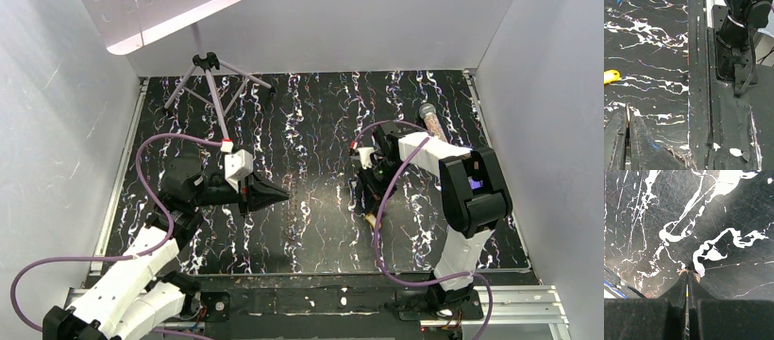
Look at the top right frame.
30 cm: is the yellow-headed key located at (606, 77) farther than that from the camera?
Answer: Yes.
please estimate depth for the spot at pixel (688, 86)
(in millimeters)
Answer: 499 mm from the camera.
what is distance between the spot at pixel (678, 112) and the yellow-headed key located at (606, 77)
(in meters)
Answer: My estimate is 0.126 m.
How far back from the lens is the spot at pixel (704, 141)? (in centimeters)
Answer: 44.4 cm, roughly.
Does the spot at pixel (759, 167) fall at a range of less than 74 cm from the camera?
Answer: Yes.
